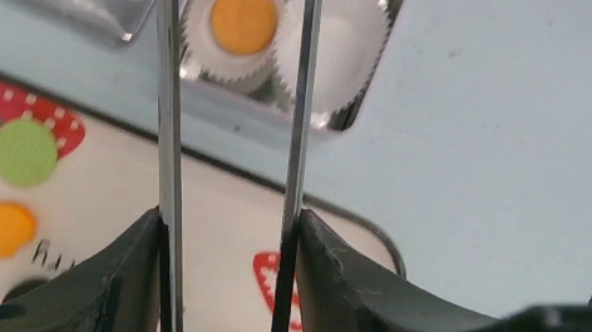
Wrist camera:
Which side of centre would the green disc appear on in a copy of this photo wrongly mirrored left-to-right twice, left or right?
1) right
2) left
2
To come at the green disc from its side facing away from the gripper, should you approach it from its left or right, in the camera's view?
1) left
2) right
1
